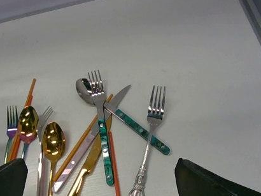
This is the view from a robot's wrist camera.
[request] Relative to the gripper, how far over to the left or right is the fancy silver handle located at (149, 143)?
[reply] 0.080 m right or so.
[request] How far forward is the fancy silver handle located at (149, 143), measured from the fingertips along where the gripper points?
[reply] 0.167 m.
